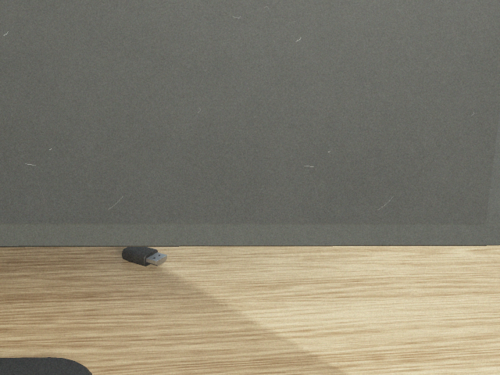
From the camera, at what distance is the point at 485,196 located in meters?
0.439

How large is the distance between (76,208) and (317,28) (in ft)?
0.432

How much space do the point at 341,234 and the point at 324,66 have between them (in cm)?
7.9

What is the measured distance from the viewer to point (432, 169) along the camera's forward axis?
1.417 ft

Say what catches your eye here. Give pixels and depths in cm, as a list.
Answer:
- plug (143, 255): 68.6 cm

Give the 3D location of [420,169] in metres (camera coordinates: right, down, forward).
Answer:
(0.077, -0.008, 0.431)

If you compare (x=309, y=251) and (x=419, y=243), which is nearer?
(x=419, y=243)

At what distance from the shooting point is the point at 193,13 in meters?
0.398

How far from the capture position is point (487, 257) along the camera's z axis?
73.0 centimetres

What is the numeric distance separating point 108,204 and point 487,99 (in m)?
0.175

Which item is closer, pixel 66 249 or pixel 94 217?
pixel 94 217

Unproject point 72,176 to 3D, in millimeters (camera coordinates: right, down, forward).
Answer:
(-78, -5, 416)

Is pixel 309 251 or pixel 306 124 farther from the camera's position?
pixel 309 251

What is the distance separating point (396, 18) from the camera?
407mm

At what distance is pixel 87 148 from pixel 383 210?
13.7 cm

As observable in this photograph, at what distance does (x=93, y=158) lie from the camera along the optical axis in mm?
415

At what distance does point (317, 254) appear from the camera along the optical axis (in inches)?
28.48

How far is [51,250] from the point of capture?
0.711 meters
